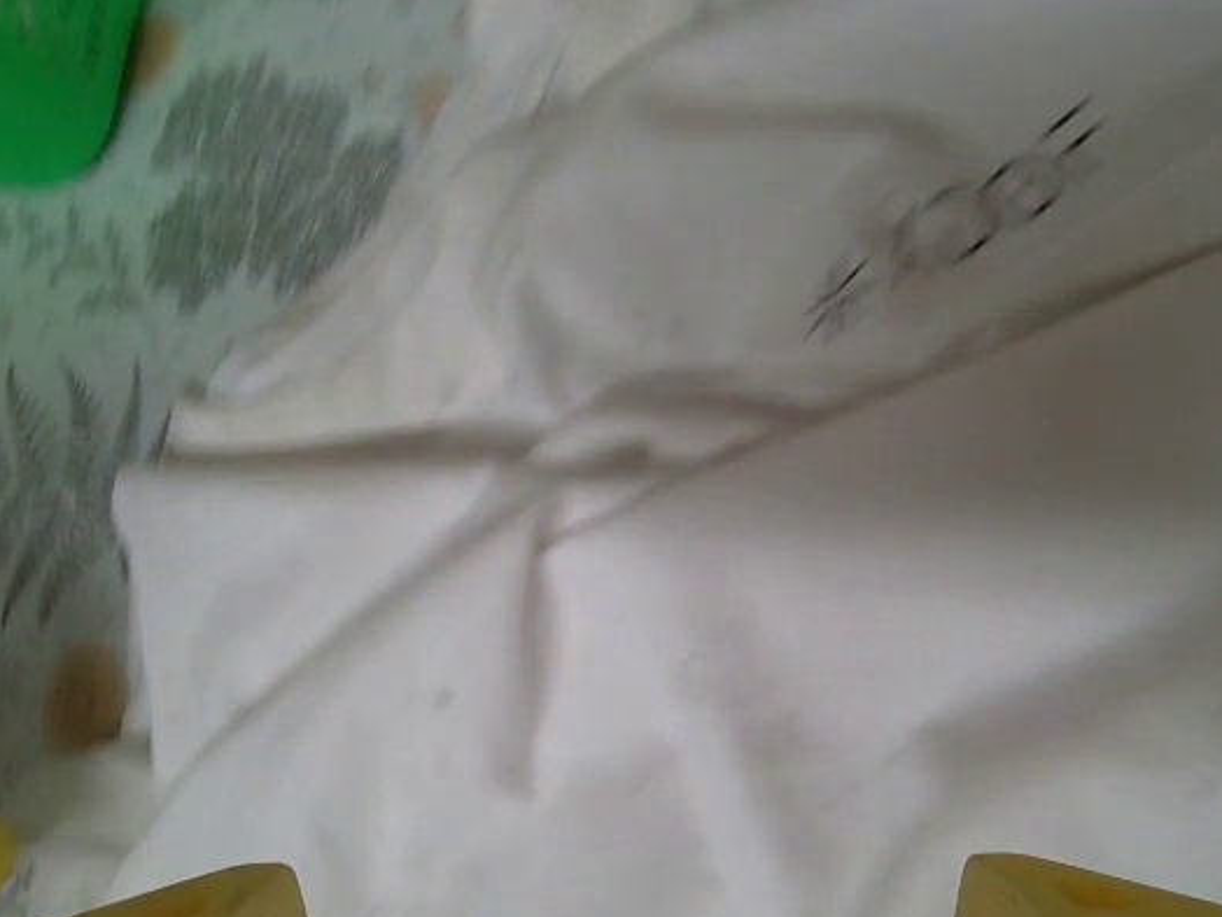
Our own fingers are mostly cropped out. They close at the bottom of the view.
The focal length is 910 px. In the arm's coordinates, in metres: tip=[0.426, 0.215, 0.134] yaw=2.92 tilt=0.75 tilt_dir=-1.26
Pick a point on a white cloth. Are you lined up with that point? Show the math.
White cloth: pixel (626, 729)
Going straight down, the gripper lands at: (856, 807)
Gap right in the picture ~ -0.054 m
Gap up in the picture ~ 0.018 m
Picture right, in the arm's axes = (cos(yaw), sin(yaw)) = (cos(2.92), sin(2.92)) = (-0.976, 0.220)
Picture up, in the arm's axes = (-sin(yaw), cos(yaw)) = (-0.220, -0.976)
Move = gap right * picture right + gap up * picture up = -0.054 * (-0.976, 0.220) + 0.018 * (-0.220, -0.976) = (0.049, -0.029) m
New position = tip + move = (0.426, 0.215) + (0.049, -0.029) = (0.475, 0.186) m
Distance to move = sqrt(0.049**2 + (-0.029)**2) = 0.057 m
Lined up (within 0.02 m)? 0.057 >= 0.02, so no
